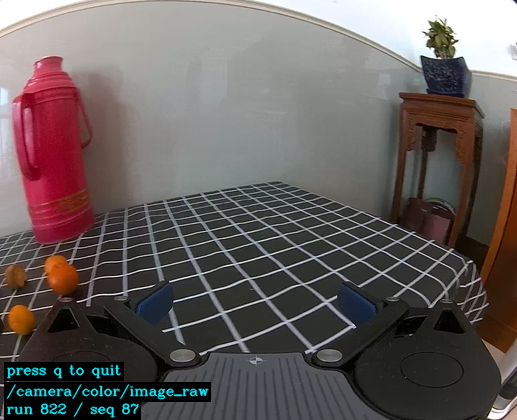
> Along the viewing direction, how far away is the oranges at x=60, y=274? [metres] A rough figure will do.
0.21 meters.
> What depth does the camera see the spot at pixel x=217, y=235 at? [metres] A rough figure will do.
0.38 meters.
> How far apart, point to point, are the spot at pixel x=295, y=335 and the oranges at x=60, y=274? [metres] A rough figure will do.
0.26 meters.
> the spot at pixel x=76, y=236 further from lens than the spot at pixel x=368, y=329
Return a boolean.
True
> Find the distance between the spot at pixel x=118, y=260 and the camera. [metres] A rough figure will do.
0.30 meters.
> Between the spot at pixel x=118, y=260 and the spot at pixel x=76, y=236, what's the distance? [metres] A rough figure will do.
0.15 meters.
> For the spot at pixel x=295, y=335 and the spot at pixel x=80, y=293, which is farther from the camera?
The spot at pixel x=80, y=293.
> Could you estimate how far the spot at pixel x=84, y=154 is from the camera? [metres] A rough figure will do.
0.45 meters.
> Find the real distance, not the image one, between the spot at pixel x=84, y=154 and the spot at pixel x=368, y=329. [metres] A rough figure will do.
0.60 meters.
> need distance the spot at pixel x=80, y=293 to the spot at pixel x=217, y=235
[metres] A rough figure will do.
0.22 meters.
